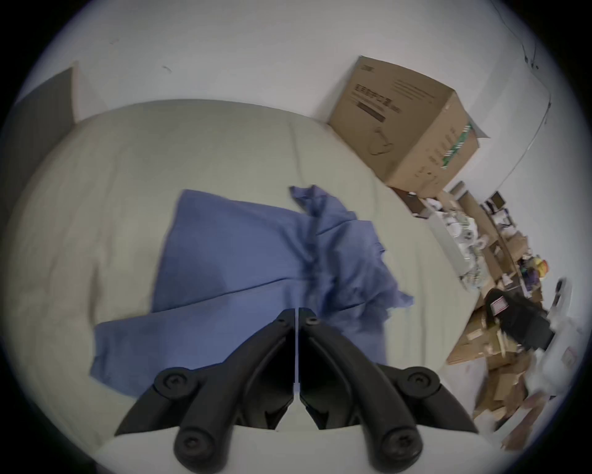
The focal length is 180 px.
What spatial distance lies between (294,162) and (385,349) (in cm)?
47.0

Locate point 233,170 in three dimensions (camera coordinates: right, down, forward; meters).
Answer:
(-0.133, -0.143, 0.340)

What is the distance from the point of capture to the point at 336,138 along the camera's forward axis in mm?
760

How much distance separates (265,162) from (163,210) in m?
0.261

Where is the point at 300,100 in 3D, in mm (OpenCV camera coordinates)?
(25, -747, 765)

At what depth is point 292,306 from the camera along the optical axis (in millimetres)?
224

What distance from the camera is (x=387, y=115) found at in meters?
0.556

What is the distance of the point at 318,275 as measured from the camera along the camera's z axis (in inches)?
10.09

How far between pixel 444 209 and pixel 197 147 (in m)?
1.194

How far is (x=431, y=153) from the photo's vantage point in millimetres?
517

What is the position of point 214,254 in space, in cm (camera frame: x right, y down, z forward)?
(-11.3, 2.3, 22.5)

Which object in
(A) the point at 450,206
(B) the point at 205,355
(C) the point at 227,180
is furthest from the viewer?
(A) the point at 450,206

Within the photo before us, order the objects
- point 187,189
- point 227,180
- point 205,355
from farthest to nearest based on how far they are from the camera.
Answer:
point 227,180 → point 187,189 → point 205,355

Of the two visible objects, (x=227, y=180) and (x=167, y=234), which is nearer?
(x=167, y=234)

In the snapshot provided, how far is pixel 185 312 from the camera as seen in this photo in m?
0.167

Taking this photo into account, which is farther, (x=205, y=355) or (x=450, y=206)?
(x=450, y=206)

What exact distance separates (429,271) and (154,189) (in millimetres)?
682

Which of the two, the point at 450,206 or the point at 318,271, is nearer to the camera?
the point at 318,271

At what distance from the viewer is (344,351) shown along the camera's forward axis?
2.46 inches

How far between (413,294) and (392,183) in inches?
19.19

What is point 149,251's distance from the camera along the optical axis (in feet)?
0.614

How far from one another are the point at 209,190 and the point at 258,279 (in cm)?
18.6

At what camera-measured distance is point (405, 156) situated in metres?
0.527
